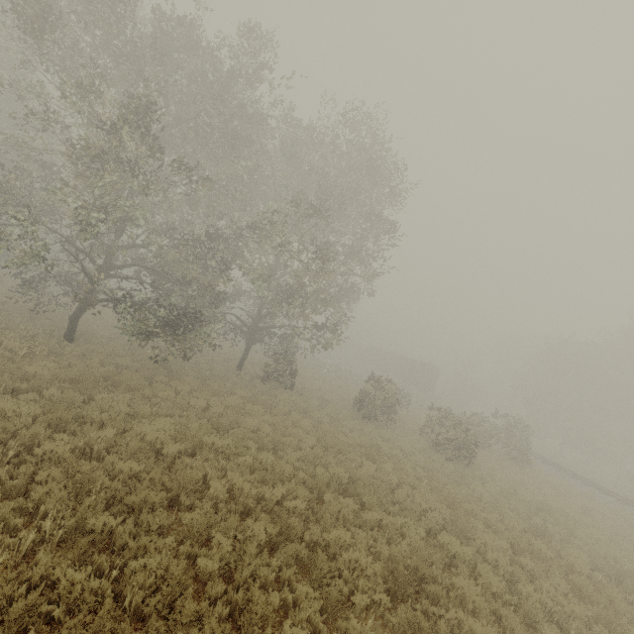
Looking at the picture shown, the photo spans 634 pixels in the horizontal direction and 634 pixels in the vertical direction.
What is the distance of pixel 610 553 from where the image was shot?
11484 millimetres

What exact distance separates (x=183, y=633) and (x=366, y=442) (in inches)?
450

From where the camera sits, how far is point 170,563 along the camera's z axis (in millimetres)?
5125

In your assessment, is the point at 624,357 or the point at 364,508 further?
the point at 624,357

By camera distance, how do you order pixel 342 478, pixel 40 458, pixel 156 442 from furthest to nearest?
pixel 342 478 → pixel 156 442 → pixel 40 458

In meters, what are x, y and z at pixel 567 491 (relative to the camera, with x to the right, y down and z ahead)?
(14.81, 10.35, 18.77)

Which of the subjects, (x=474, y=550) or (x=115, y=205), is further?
(x=115, y=205)

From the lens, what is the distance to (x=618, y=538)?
46.2ft

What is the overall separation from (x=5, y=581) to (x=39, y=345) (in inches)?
410

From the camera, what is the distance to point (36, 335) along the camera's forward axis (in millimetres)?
13555

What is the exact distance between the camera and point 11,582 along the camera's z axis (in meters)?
3.96

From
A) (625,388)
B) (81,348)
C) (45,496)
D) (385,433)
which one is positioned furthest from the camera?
(625,388)

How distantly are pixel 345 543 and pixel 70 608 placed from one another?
488 cm

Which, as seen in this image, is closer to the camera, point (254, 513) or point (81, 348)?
point (254, 513)

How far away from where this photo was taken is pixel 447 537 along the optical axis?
8.52 m

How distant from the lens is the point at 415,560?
22.5ft

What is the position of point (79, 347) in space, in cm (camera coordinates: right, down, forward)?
(-1115, 142, 1490)

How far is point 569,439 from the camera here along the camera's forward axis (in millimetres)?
32219

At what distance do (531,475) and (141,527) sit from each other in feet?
73.8

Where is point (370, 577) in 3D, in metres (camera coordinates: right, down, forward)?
(1.09, 5.24, 6.38)
